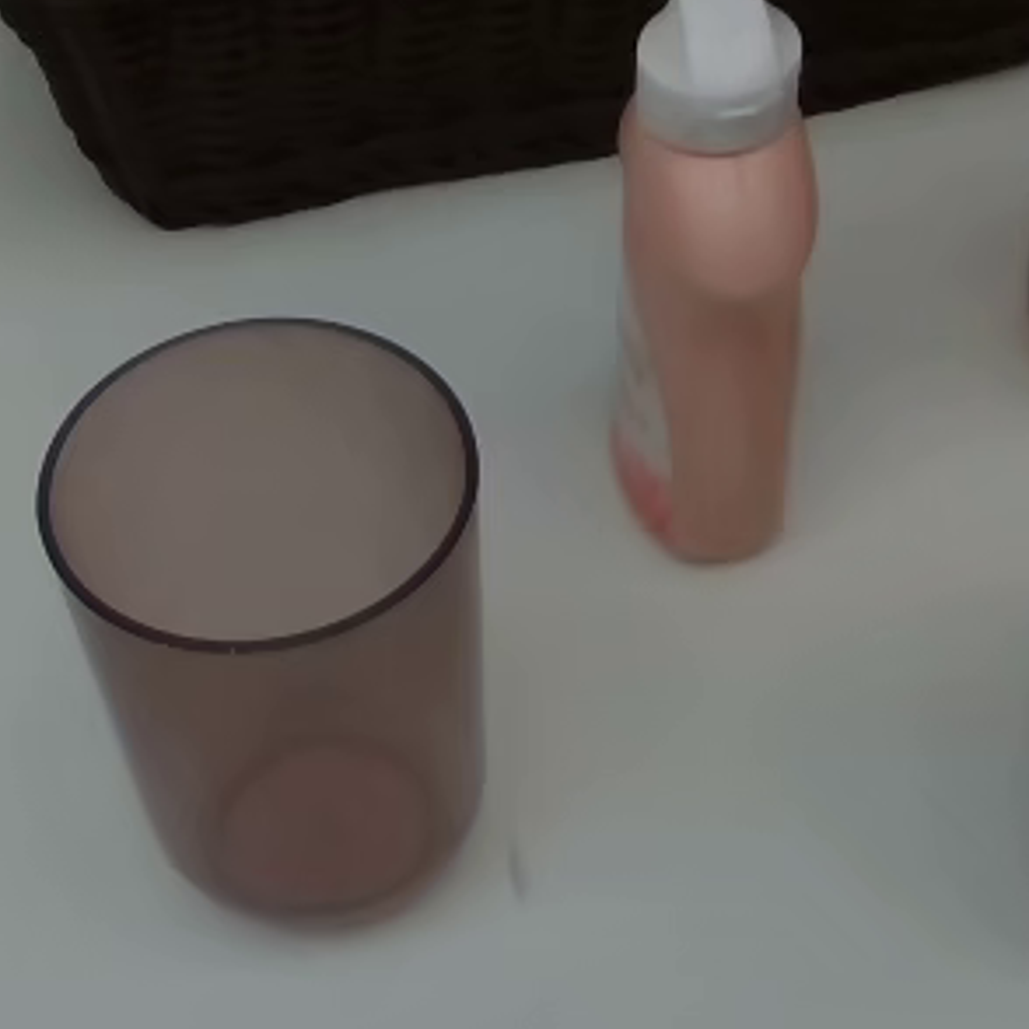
1. Does the translucent brownish-pink cup seen at (260, 488) fit in 40 mm of space side to side? Yes or no?
no
2. Depth estimate for the translucent brownish-pink cup seen at (260, 488), please. (in millimeters) No need to be exact.
382
3. Please compute the straight-line distance between the deeper dark brown wicker basket seen at (271, 36) and the white cap seen at (722, 54). (in millimeters) No need to be exact.
135
